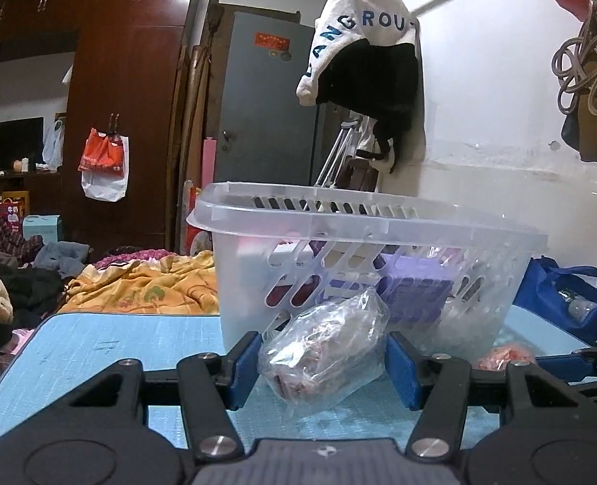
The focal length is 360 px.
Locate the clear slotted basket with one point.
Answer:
(362, 263)

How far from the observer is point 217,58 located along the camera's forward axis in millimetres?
2499

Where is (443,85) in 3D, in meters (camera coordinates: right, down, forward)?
(0.531, -0.595, 1.182)

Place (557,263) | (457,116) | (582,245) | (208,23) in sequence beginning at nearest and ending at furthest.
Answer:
(582,245) < (557,263) < (457,116) < (208,23)

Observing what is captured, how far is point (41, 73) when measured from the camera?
6.915ft

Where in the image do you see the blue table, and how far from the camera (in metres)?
[131,339], 0.281 metres

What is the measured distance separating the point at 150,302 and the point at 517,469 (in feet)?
3.178

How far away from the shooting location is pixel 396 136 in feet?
4.555

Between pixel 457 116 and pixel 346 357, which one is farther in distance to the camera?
pixel 457 116

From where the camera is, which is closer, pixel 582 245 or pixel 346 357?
pixel 346 357

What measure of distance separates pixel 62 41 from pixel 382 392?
2946mm

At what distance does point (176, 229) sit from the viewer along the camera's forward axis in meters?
2.472

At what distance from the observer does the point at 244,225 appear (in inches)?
7.89

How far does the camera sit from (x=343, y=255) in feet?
0.724

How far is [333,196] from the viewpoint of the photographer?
0.387 m

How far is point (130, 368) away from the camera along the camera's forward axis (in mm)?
90

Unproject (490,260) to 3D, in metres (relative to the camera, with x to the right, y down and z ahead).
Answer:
(0.146, 0.013, 0.246)

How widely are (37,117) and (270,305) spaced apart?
115.07 inches

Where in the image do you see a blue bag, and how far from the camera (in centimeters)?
(569, 296), 62.4 centimeters

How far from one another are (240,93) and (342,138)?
102.7cm
